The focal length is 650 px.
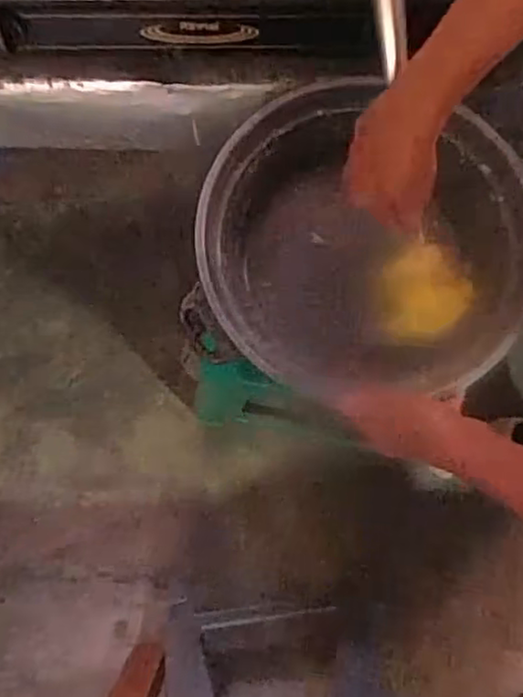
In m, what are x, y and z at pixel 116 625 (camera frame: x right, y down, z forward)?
(-0.236, 0.450, 1.072)

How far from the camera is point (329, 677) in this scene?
41.34 inches

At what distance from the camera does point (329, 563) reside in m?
1.132

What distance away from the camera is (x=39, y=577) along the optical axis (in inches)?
43.03

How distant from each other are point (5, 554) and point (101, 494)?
19.7 cm

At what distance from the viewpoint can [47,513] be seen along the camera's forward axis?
1.100 m

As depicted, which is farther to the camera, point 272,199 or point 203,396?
point 203,396

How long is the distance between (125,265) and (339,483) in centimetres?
55.4

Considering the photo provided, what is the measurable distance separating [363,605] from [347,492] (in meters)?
0.186

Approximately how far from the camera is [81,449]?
3.617 feet

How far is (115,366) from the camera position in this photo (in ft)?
3.792

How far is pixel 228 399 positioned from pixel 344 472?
0.247m

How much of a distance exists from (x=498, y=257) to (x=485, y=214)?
0.045 meters

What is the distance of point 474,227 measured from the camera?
0.646 metres

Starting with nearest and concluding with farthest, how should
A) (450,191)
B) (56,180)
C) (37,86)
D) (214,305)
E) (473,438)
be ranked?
1. (473,438)
2. (214,305)
3. (450,191)
4. (37,86)
5. (56,180)

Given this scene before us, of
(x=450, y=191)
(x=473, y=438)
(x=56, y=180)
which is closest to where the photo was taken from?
(x=473, y=438)

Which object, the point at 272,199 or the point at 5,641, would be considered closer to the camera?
the point at 272,199

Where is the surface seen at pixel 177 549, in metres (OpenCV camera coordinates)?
(-0.142, 0.340, 1.111)

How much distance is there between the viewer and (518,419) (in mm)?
1056

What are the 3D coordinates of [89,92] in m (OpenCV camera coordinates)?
(-0.210, -0.311, 0.769)

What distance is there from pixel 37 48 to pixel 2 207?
20.81 inches

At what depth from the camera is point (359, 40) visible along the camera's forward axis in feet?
2.315

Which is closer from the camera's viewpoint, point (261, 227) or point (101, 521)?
point (261, 227)
